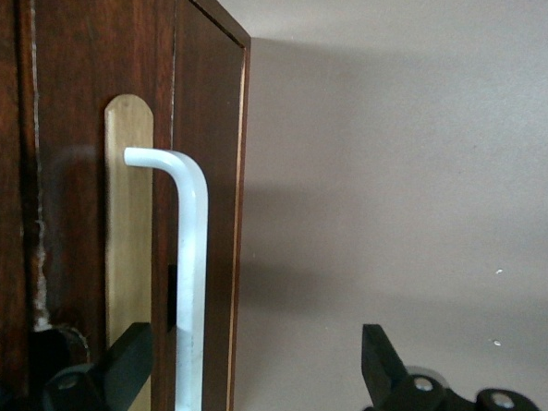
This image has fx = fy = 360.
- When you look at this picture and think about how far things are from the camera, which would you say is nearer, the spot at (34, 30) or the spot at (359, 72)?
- Pretty sure it's the spot at (34, 30).
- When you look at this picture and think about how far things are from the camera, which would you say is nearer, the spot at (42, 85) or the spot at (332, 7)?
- Pretty sure it's the spot at (42, 85).
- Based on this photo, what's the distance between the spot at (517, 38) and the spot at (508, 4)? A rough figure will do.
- I'd say 23 mm.
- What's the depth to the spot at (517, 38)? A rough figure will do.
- About 236 mm.
